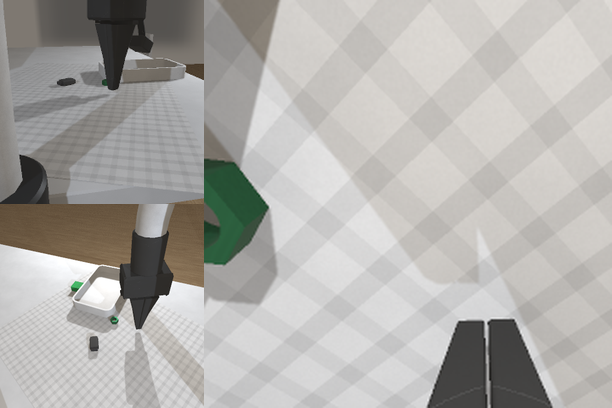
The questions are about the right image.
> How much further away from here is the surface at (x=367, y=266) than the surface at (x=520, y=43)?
26 mm
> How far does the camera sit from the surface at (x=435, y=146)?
81 mm
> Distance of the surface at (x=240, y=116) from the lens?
87 mm
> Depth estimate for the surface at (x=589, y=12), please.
66 mm
